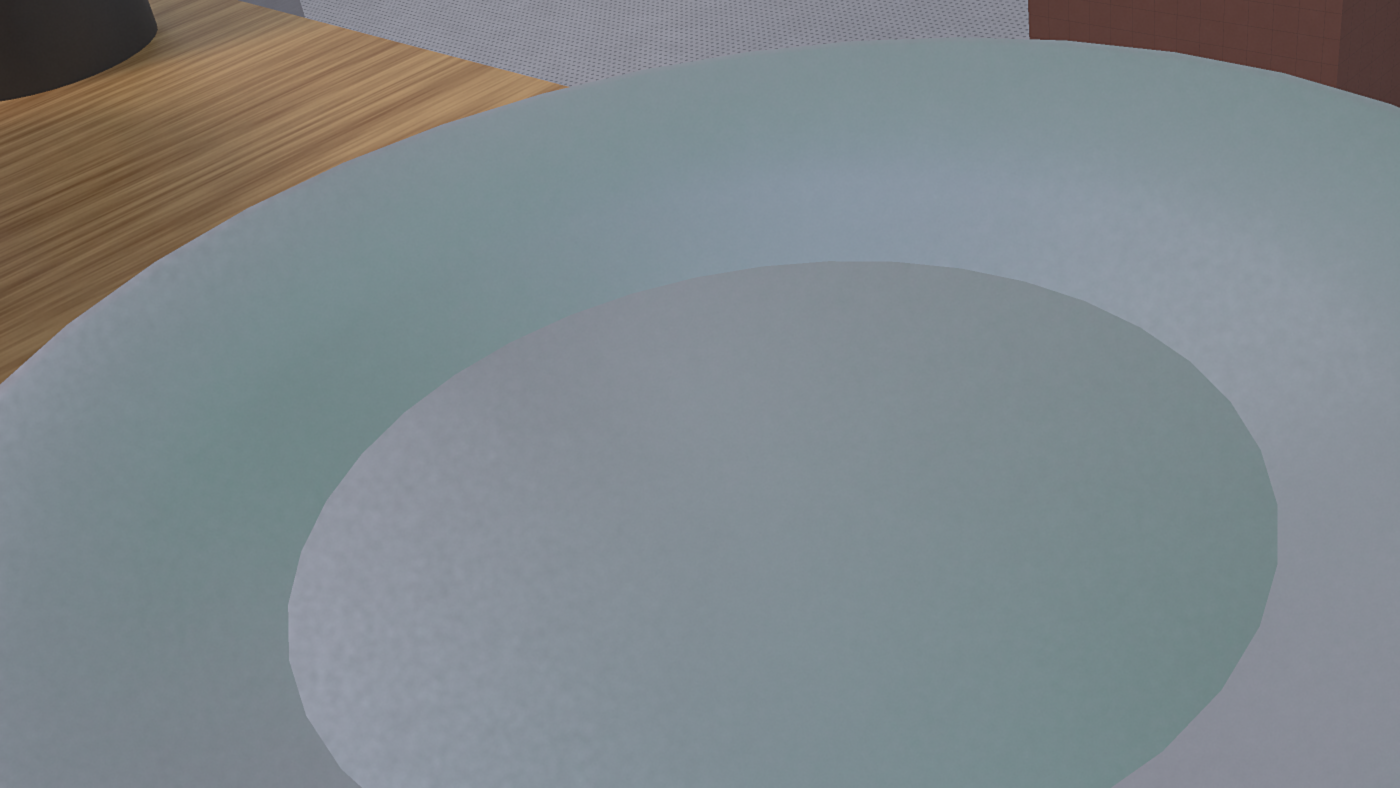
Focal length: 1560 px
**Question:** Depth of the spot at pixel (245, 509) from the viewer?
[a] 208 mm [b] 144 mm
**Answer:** [a]

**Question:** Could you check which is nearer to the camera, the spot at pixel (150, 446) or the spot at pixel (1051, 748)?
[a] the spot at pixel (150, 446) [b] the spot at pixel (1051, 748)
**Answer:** [b]

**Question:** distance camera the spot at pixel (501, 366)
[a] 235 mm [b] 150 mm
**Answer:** [a]

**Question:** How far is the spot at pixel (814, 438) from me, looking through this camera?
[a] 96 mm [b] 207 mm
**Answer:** [b]

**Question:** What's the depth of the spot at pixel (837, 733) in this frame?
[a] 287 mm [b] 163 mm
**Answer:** [b]

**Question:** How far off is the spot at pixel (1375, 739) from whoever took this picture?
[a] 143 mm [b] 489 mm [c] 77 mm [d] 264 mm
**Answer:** [a]

